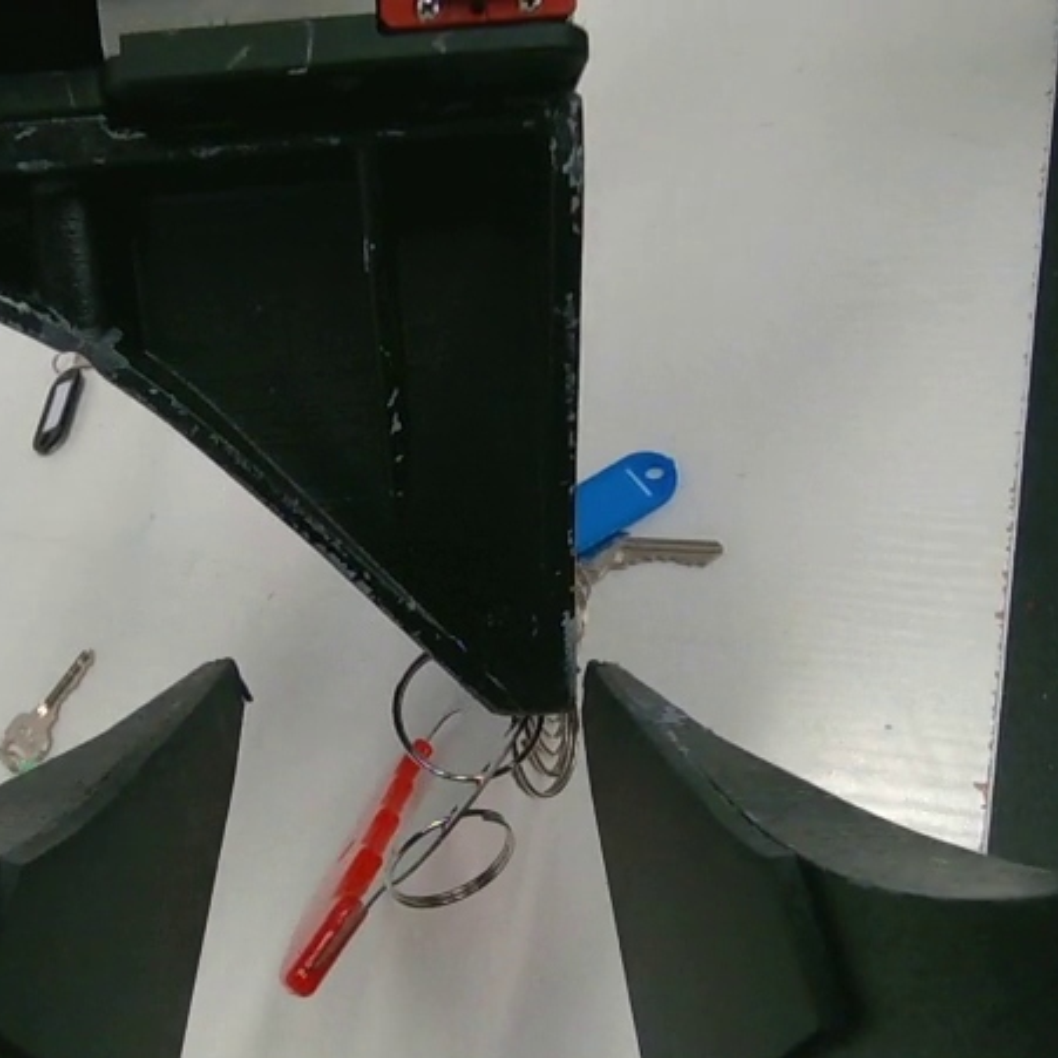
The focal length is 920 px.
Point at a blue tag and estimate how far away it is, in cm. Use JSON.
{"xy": [629, 491], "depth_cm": 28.1}
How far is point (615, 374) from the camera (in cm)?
31.4
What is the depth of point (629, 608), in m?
0.272
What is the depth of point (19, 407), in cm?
45.6
